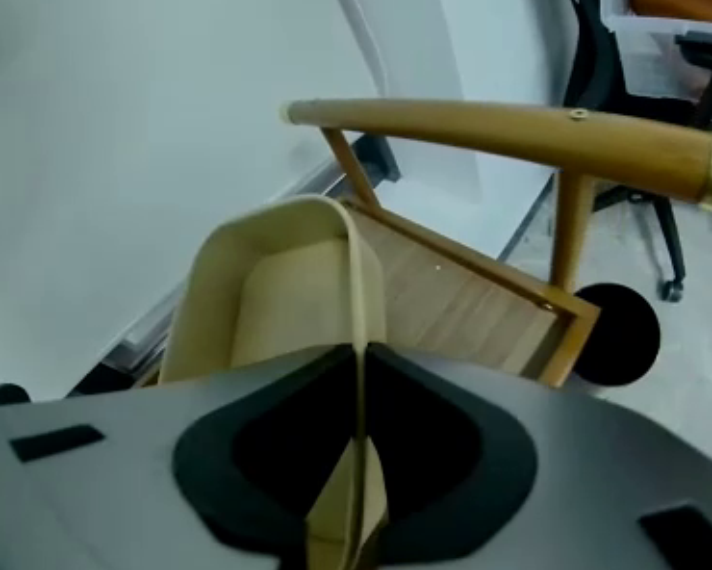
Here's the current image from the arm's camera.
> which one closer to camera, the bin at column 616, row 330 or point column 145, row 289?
point column 145, row 289
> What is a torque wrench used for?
It is used to tighten a bolt or nut to a set amount of turning force.
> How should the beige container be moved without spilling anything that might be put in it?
Keep it level and move it slowly, supporting it from below if it gets heavy.
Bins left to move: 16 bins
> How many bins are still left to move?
16 bins
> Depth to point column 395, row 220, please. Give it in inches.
11.6
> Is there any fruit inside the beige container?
No, there is no fruit to be seen in the beige container.
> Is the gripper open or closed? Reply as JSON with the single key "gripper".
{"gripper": "closed"}
